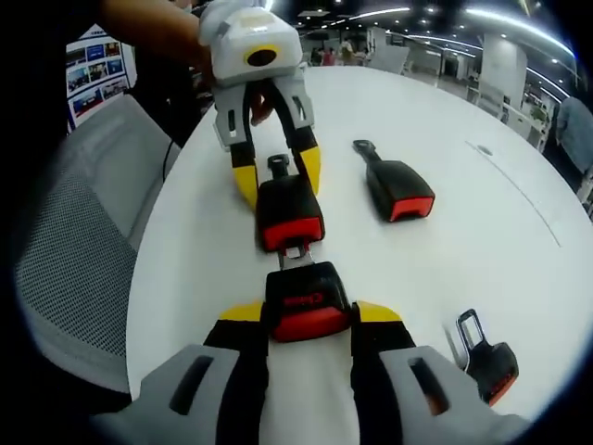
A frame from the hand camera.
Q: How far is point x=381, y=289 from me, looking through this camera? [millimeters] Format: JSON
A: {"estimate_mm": 126}
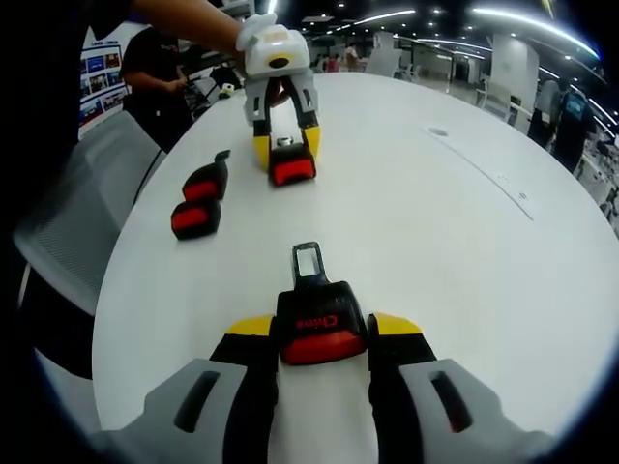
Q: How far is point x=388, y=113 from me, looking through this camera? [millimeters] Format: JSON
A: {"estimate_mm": 408}
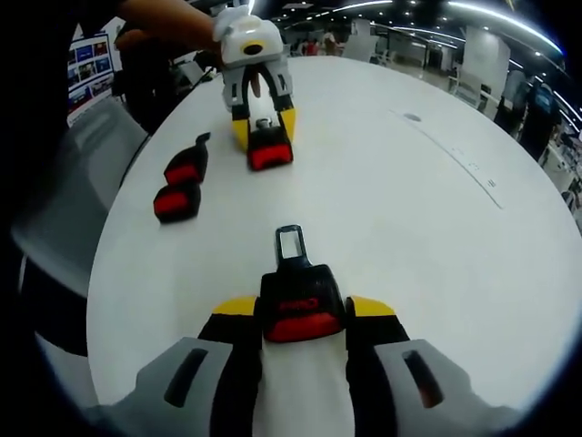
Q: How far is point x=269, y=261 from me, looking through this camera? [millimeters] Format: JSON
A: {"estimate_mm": 146}
